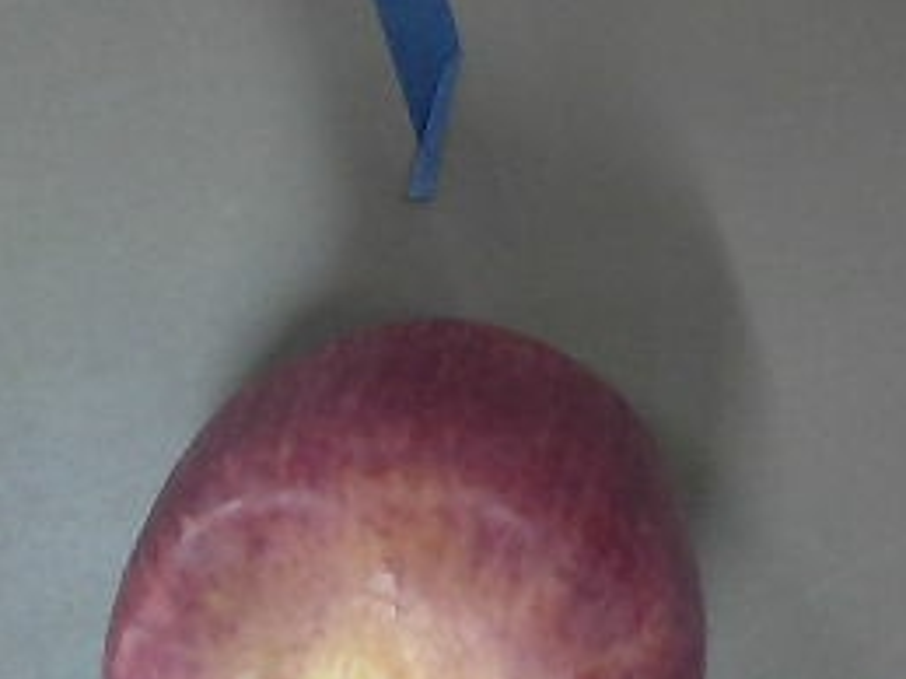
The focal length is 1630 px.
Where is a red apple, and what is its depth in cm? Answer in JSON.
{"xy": [404, 642], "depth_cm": 17.3}
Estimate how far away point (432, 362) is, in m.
0.197
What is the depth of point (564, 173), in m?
0.228
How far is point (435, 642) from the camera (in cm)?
17.2
